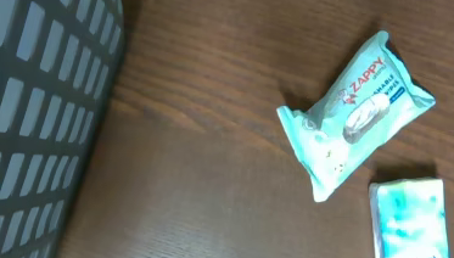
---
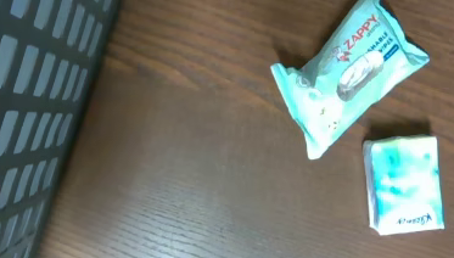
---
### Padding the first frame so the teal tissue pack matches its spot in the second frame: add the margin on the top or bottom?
bottom

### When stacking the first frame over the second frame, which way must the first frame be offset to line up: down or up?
up

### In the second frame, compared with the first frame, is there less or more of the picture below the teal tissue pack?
more

